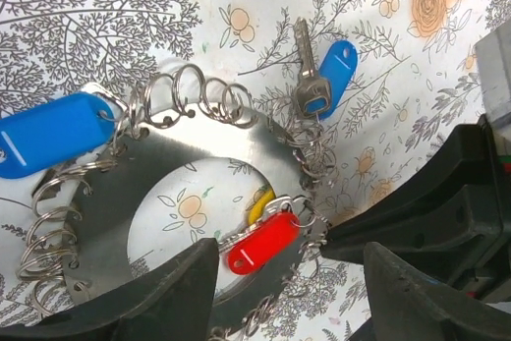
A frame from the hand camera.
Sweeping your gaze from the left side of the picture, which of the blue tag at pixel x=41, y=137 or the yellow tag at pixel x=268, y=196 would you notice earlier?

The blue tag.

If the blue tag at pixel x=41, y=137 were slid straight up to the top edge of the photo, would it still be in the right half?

No.

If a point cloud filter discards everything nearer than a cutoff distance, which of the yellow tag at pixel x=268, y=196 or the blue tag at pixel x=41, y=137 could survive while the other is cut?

The yellow tag.

